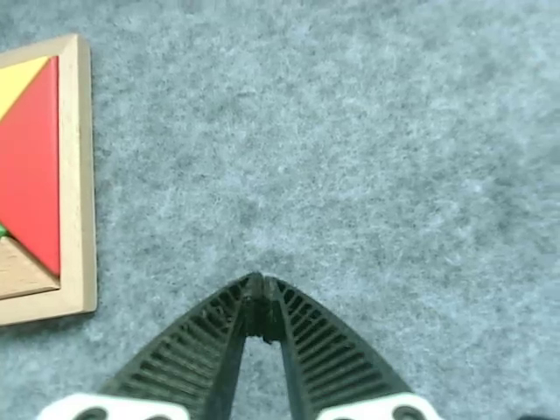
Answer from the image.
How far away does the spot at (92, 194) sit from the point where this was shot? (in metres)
It's 0.161 m away.

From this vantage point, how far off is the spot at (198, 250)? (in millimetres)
I'd say 149 mm.

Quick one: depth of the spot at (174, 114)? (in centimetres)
It's about 16.4 cm away.

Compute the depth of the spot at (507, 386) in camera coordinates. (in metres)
About 0.124 m from the camera.

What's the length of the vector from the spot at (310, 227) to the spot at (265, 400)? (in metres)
My estimate is 0.061 m.

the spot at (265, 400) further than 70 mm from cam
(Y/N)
Y

